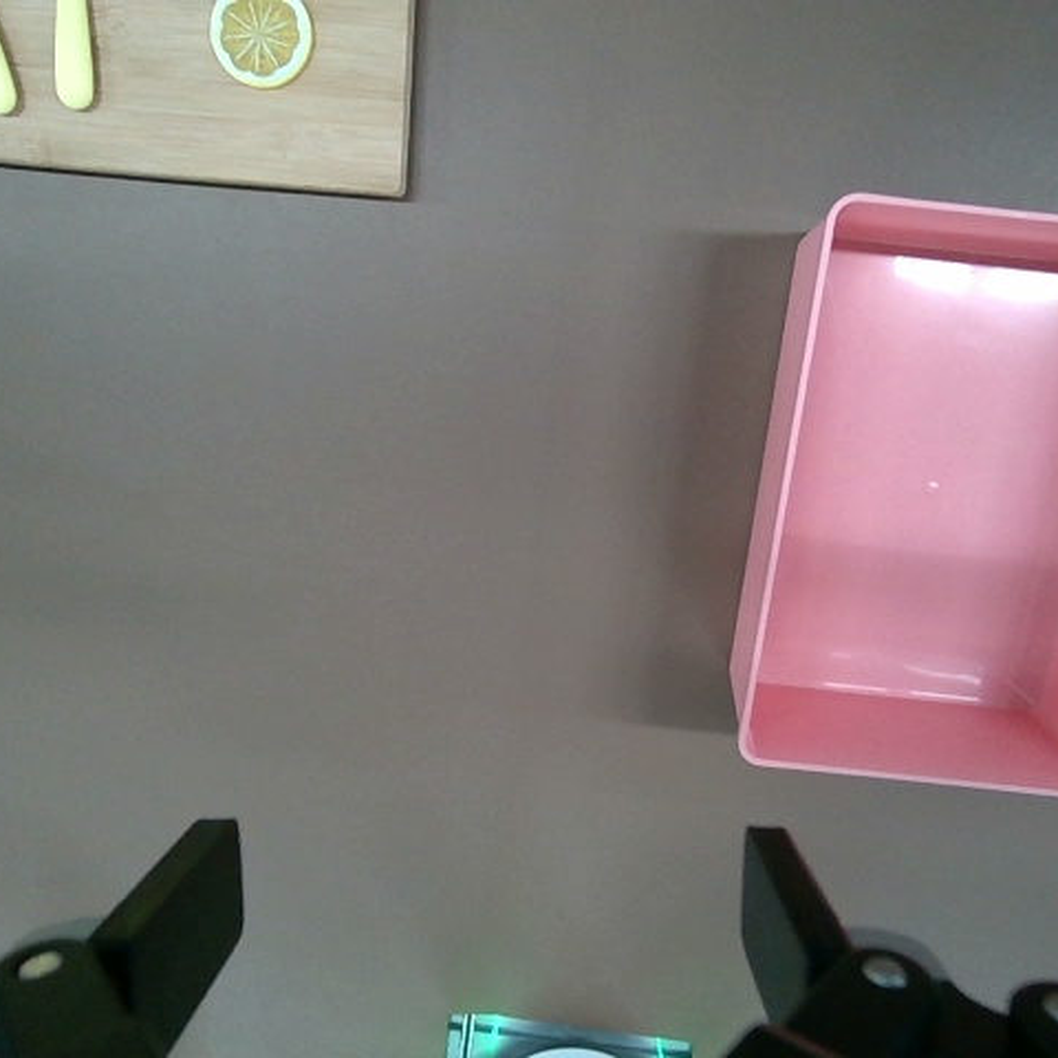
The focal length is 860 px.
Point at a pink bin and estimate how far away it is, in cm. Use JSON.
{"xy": [1015, 408], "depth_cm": 54.4}
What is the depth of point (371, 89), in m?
0.50
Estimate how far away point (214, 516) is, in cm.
58.1
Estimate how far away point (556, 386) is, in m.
0.55
